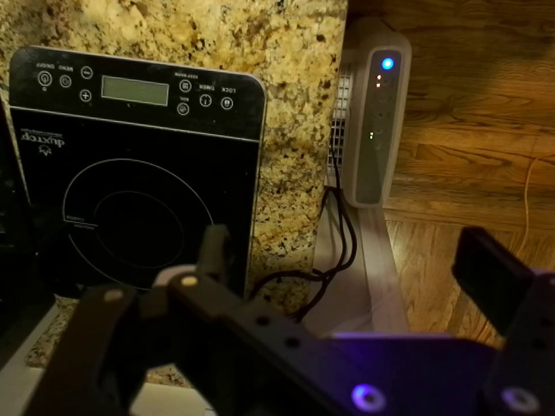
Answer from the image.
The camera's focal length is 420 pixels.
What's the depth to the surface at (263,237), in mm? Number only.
615
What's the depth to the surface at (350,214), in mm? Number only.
1111
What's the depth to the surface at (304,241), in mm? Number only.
613
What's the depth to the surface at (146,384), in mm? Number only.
648
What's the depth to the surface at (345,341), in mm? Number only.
99
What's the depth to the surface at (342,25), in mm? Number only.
466
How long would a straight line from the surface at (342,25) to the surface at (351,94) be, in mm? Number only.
556
